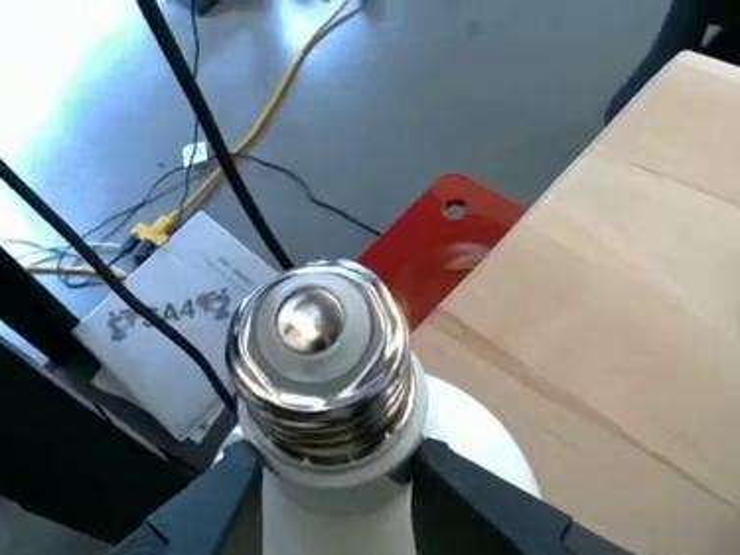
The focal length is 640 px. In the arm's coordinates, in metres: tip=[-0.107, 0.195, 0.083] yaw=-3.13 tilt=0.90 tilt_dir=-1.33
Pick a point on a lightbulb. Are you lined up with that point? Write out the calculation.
Lightbulb: pixel (322, 427)
Where the gripper would land if it went straight down: (345, 472)
Gap right in the picture ≈ 0.001 m
Gap up in the picture ≈ 0.000 m
Picture right, in the arm's axes = (cos(yaw), sin(yaw)) = (cos(-3.13), sin(-3.13)) = (-1.000, -0.012)
Picture up, in the arm's axes = (-sin(yaw), cos(yaw)) = (0.012, -1.000)
Move = gap right × picture right + gap up × picture up = 0.001 × (-1.000, -0.012) + 0.000 × (0.012, -1.000) = (-0.001, 0.000) m
Target = tip + move = (-0.107, 0.195) + (-0.001, 0.000) = (-0.108, 0.195) m
Length of the move = √((-0.001)² + 0.000²) = 0.001 m
Lined up (within 0.02 m)? 0.001 < 0.02, so yes
